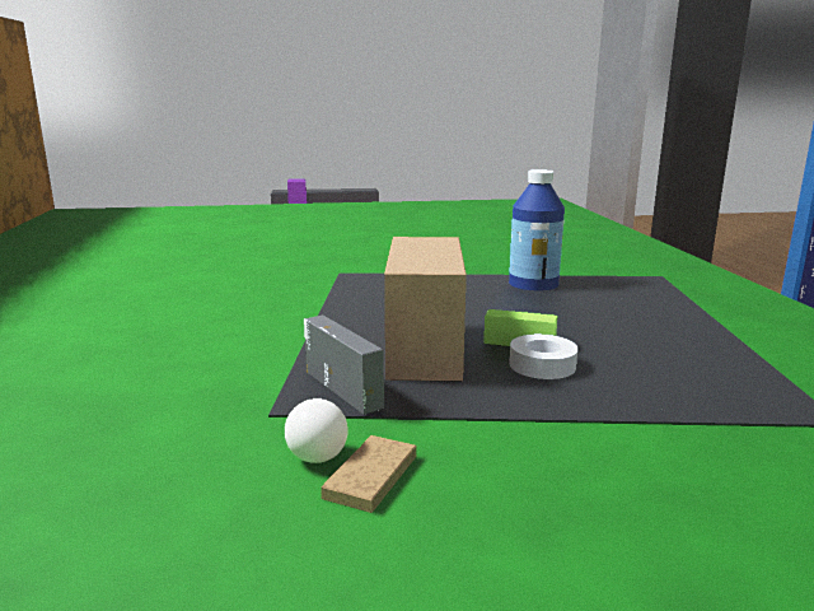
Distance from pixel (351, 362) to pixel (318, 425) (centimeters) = 9
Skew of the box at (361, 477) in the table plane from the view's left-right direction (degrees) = 67
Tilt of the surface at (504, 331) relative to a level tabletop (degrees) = 90
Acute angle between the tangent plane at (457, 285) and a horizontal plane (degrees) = 90
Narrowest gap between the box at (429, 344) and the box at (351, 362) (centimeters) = 3
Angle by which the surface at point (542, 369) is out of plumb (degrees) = 0
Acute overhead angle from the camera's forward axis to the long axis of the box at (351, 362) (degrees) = 35
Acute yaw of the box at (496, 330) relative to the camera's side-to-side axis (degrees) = 17
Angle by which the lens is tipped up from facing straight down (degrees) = 72
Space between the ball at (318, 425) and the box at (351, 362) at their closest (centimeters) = 4
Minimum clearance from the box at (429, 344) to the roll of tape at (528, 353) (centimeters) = 4
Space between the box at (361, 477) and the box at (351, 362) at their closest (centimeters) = 4
